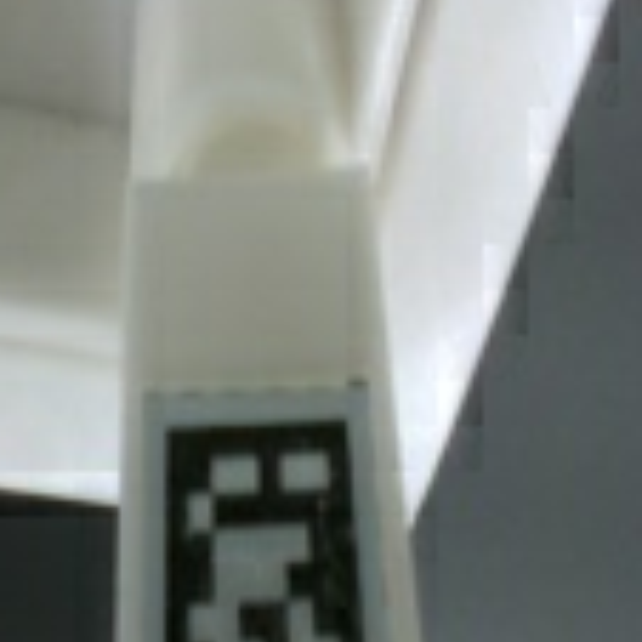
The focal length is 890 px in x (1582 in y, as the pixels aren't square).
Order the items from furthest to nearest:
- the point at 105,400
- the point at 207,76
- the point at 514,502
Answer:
the point at 514,502, the point at 105,400, the point at 207,76

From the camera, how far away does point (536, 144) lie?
0.122m

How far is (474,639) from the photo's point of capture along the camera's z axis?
0.234 meters

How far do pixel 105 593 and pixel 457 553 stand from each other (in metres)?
0.085

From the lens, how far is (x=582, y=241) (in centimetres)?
17.6

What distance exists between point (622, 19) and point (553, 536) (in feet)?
0.276

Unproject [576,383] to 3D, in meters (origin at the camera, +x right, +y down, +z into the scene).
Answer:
(0.053, 0.008, 0.194)

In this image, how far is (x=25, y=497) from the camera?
0.193 metres

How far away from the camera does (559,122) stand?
12.1 cm

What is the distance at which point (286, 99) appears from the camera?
0.379 feet

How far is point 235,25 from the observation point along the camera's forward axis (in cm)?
12.0

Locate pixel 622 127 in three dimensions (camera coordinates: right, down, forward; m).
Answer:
(0.052, -0.019, 0.165)

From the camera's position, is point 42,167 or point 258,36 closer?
point 258,36

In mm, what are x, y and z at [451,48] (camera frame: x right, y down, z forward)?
(16, -19, 115)

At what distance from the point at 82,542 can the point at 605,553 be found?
124 mm

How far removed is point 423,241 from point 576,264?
0.059 m

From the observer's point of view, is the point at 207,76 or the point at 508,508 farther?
the point at 508,508

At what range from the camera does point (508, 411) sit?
0.196m

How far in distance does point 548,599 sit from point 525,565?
0.49 inches

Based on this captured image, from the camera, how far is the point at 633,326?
0.616ft

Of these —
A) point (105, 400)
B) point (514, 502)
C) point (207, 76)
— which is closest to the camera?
point (207, 76)

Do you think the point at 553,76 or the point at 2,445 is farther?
the point at 2,445

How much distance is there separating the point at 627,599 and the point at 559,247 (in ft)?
0.261
